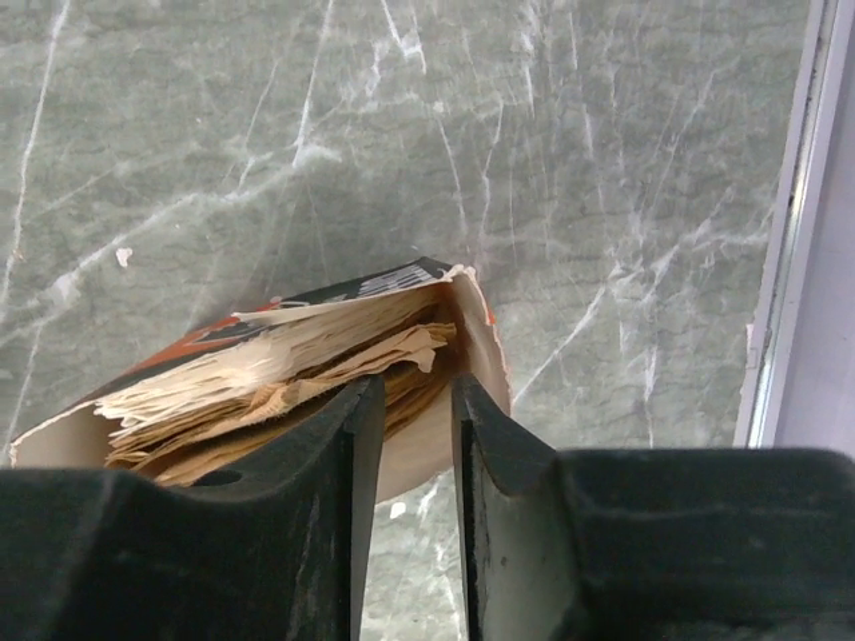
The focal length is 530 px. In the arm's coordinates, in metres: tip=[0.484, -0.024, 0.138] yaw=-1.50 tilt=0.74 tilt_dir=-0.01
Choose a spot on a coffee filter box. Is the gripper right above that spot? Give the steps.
Coffee filter box: at (242, 379)
Spot straight below the gripper: (420, 347)
Error right in the picture ≈ -0.055 m
Error up in the picture ≈ -0.005 m
Picture right, in the arm's axes = (cos(yaw), sin(yaw)) = (cos(-1.50), sin(-1.50)) = (0.071, -0.997)
Picture up, in the arm's axes = (-sin(yaw), cos(yaw)) = (0.997, 0.071)
Move = error right * picture right + error up * picture up = -0.055 * (0.071, -0.997) + (-0.005) * (0.997, 0.071) = (-0.009, 0.054) m
New position = tip + move = (0.484, -0.024) + (-0.009, 0.054) = (0.475, 0.030) m
Distance to move = sqrt((-0.009)^2 + 0.054^2) = 0.055 m
Lined up (within 0.02 m)? 0.055 >= 0.02, so no
